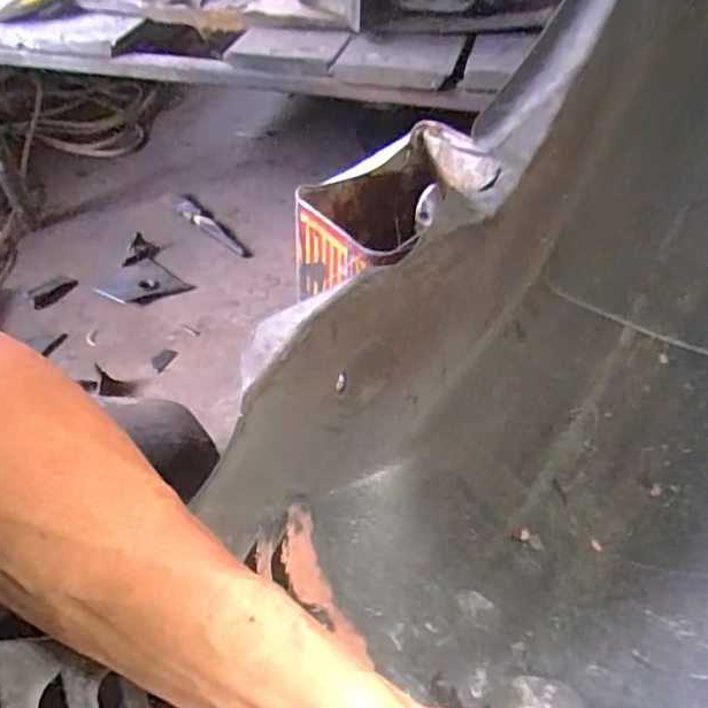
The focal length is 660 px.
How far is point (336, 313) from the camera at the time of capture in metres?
0.39

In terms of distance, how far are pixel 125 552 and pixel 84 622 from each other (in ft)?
0.10

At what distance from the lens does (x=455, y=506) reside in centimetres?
57.3

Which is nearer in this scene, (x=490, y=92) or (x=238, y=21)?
(x=490, y=92)

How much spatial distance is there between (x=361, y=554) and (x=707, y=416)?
1.166 ft

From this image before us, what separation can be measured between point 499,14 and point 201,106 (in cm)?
60.8

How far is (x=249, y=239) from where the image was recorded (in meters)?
0.87

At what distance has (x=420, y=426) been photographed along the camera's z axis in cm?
55.9

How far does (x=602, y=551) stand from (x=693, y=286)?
0.30 meters

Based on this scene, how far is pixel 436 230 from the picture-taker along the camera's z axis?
440 mm

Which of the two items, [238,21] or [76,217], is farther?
[76,217]

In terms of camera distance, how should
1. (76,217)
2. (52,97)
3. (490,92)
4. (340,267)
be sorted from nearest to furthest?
(340,267), (490,92), (76,217), (52,97)

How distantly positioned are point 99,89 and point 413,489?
35.13 inches

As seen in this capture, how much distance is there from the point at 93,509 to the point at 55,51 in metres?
0.61

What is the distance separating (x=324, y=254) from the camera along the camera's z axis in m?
0.49

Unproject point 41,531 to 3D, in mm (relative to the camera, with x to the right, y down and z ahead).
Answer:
(-107, 61, 223)

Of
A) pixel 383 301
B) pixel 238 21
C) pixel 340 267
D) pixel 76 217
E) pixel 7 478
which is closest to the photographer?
pixel 7 478

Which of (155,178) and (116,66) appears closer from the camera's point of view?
(116,66)

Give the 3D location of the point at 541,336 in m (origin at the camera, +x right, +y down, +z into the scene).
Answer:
(0.189, -0.018, 0.667)

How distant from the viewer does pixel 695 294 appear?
67.0 centimetres

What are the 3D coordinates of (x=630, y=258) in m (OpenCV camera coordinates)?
(0.291, -0.101, 0.700)

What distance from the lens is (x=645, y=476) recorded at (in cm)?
59.4

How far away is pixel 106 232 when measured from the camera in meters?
0.86
